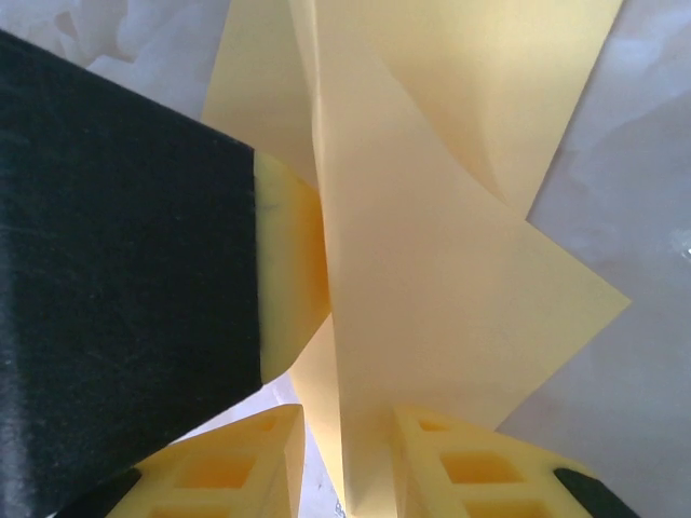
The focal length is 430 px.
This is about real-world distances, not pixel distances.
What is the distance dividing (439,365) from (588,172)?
5.0cm

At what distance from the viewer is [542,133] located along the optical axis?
0.279 ft

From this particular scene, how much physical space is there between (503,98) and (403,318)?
2.03 inches

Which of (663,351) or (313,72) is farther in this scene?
(313,72)

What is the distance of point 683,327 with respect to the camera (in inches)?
3.08

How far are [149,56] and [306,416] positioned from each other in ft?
0.396

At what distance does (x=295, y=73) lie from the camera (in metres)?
0.110

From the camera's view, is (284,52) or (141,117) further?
(284,52)

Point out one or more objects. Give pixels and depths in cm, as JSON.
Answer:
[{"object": "paper", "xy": [432, 281], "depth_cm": 9.5}]

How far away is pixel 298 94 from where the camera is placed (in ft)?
0.361

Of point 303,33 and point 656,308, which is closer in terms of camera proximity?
point 656,308

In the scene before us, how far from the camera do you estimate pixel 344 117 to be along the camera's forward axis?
9.9cm

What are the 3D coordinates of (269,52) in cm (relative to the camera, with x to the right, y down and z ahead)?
(-2.0, -5.6, 11.3)

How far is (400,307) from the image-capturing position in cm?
9.7

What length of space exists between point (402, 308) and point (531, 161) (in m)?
0.041

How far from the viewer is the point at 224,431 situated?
76 millimetres

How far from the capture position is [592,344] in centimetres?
8.5

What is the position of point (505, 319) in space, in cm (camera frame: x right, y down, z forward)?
(3.4, 1.2, 9.1)
